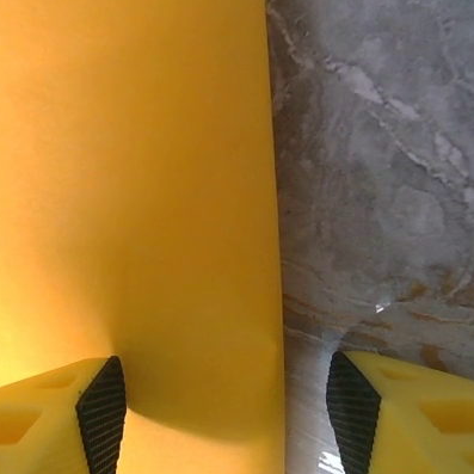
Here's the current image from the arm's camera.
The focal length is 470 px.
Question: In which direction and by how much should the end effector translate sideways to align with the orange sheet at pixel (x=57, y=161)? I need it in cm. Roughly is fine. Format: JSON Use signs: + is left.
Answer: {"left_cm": 4}

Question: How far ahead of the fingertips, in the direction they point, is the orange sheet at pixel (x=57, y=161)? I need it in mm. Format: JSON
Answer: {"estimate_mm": 29}

